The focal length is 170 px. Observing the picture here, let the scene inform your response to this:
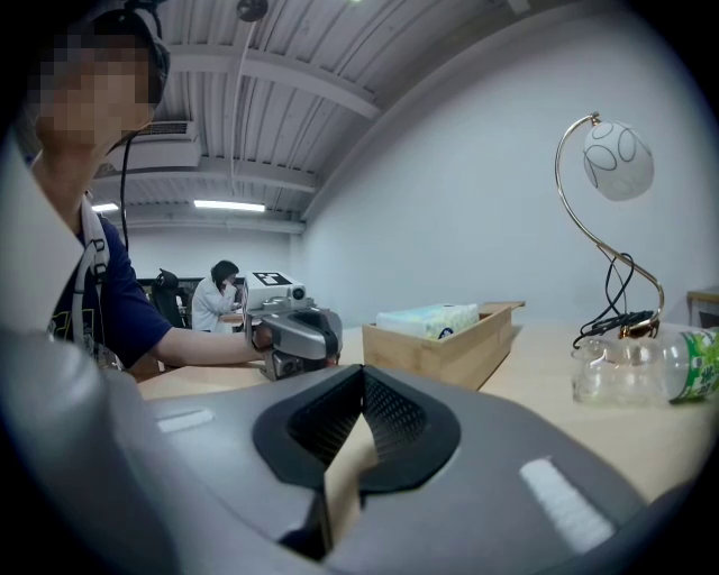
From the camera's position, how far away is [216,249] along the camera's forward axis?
3191 millimetres

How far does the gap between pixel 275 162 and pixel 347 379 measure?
3.391 meters

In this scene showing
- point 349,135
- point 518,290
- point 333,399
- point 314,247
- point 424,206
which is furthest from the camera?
point 314,247

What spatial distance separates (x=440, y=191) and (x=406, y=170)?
45.6cm

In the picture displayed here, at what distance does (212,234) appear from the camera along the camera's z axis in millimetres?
3140

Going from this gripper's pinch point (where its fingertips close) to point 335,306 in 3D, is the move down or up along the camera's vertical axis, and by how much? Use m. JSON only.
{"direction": "down", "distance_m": 0.247}

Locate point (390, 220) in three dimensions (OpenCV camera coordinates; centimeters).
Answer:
(29.0, -62.8, 155.6)

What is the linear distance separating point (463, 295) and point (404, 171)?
3.918 ft

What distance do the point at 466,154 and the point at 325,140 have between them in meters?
2.144

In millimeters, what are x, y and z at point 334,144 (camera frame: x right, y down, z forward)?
(-398, -2187, 2159)

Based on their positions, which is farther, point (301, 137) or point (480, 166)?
point (301, 137)

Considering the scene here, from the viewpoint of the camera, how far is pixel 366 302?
1907 mm

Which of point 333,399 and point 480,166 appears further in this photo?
point 480,166

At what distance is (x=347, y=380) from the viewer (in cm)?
8.7

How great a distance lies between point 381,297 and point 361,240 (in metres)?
0.706

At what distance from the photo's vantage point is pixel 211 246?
10.284ft

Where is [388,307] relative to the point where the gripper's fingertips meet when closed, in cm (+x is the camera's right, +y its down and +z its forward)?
(28.2, 15.4, 153.4)

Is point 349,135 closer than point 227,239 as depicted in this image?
Yes

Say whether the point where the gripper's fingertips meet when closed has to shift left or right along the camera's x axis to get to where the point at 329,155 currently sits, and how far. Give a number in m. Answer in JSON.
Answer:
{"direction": "left", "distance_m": 0.489}

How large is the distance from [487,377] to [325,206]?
2986 millimetres

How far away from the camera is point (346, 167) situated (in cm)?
214.1

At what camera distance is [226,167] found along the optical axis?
6.350ft

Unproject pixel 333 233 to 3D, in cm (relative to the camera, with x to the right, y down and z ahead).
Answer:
(-40.6, -79.9, 247.4)

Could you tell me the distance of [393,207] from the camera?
4.941ft

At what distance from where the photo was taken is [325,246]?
2703 mm

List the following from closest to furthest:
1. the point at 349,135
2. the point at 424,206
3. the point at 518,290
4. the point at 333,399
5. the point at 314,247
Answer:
1. the point at 333,399
2. the point at 518,290
3. the point at 424,206
4. the point at 349,135
5. the point at 314,247

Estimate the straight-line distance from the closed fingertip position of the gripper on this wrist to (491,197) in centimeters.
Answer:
125.8
